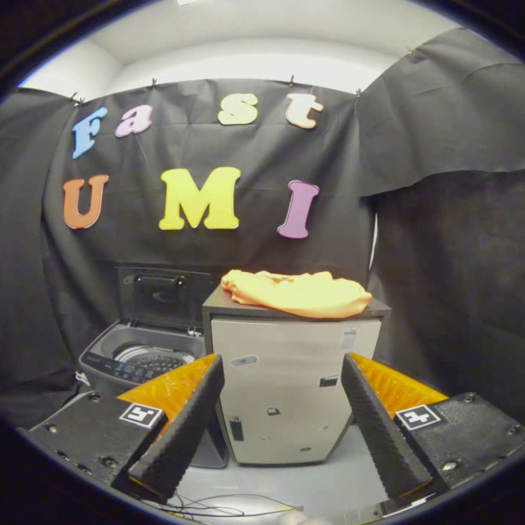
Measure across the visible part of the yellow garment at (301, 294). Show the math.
True size ≈ 28.4 cm
Edges: (231, 293), (371, 295)
Size in pixels = √((371 − 231)² + (295 − 293)²) = 140 px
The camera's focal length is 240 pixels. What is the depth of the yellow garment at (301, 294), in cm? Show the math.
Depth = focal length × true size / size in pixels = 240 × 28.4 / 140 = 48.7 cm
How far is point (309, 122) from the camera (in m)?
0.933
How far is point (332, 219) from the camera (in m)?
1.021
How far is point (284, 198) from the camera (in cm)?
99.2
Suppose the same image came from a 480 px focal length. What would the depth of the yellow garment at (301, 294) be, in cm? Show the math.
Depth = focal length × true size / size in pixels = 480 × 28.4 / 140 = 97.4 cm
